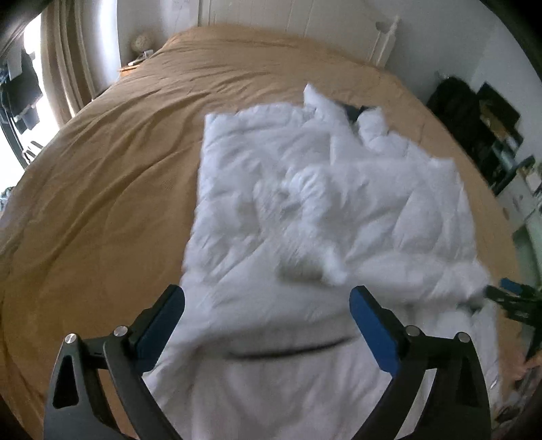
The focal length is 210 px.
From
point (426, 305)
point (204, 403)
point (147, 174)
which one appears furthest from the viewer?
point (147, 174)

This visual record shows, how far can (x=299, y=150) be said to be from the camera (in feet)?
0.853

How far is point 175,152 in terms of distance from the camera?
0.898 feet

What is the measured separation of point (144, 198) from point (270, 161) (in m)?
0.162

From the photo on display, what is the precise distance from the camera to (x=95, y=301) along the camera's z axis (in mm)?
156

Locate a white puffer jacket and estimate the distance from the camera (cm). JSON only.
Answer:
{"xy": [321, 210], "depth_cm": 20.3}

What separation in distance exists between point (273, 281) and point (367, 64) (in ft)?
4.933

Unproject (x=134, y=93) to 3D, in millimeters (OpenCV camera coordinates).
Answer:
(-328, -334, 361)

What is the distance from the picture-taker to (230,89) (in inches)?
16.14

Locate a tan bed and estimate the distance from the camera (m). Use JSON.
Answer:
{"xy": [101, 189], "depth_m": 0.221}

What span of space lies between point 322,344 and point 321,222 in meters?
0.113

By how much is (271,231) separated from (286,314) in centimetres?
7.6

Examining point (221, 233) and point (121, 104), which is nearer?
point (221, 233)

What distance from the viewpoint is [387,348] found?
62 mm

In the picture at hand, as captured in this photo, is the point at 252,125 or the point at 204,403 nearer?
the point at 204,403

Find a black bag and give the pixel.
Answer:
(474,112)

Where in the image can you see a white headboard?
(305, 20)

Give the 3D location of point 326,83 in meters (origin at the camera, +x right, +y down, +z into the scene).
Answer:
(0.188, -0.459, 0.529)

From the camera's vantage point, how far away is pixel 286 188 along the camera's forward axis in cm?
22.0

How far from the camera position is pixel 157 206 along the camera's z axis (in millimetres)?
226

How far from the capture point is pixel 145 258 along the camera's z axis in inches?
7.65

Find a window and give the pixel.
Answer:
(47, 115)
